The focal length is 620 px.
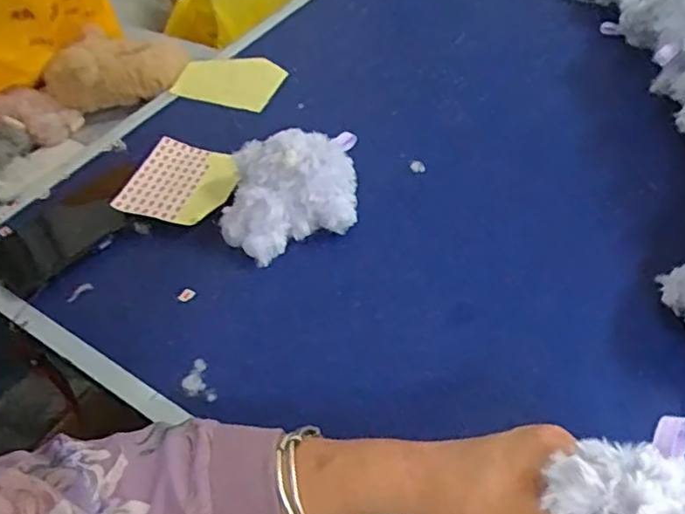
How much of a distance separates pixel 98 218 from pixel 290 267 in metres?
0.182

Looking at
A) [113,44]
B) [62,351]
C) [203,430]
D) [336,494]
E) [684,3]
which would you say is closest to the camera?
[336,494]

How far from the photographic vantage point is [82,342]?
1.630 ft

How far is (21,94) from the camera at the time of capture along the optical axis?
2.225 ft

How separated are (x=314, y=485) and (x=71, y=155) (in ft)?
1.606

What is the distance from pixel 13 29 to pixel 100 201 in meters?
0.216

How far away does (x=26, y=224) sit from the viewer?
22.42 inches

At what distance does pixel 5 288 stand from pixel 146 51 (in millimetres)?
314

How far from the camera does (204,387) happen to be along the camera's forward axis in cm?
46.7

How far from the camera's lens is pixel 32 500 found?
1.104 feet

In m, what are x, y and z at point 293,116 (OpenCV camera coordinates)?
(-0.055, -0.156, 0.688)

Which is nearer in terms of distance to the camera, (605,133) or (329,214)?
(329,214)

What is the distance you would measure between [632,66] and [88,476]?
699 millimetres

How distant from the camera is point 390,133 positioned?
648 mm

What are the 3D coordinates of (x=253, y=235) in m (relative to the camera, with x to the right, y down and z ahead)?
(-0.077, -0.019, 0.537)

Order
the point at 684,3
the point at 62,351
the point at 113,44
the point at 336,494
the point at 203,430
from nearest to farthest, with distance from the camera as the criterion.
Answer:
the point at 336,494 → the point at 203,430 → the point at 62,351 → the point at 684,3 → the point at 113,44

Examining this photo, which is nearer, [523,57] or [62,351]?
[62,351]

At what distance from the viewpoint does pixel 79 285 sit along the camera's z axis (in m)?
0.531

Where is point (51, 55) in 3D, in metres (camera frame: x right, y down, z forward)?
(-0.318, -0.220, 0.678)

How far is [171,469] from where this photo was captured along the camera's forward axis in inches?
14.65

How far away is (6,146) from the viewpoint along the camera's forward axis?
663 millimetres

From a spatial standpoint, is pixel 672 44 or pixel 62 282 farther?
pixel 672 44

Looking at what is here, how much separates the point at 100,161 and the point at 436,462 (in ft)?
1.506
